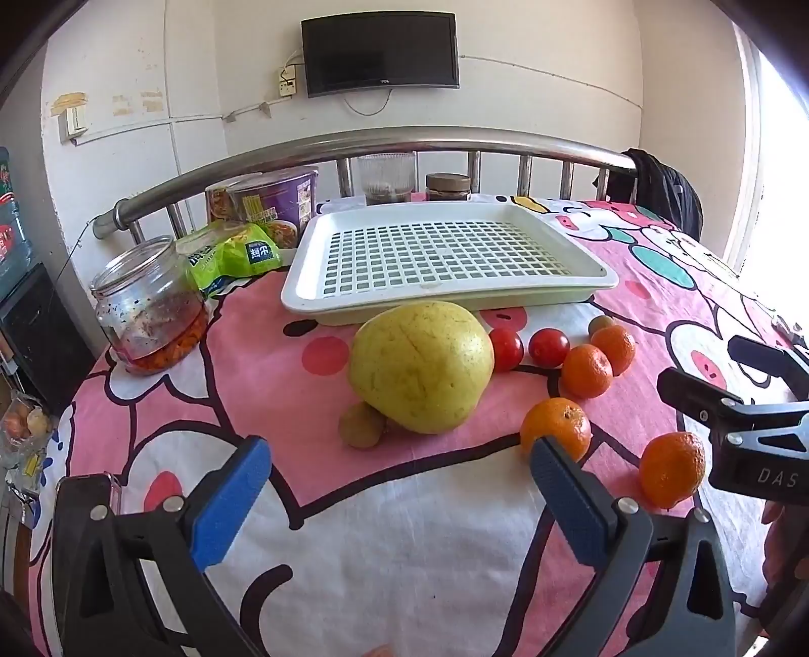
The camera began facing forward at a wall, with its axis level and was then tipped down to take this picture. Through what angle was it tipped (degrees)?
38

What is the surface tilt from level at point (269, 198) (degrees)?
83

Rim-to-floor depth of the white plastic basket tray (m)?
0.027

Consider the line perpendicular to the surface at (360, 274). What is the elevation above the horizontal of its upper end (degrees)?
90

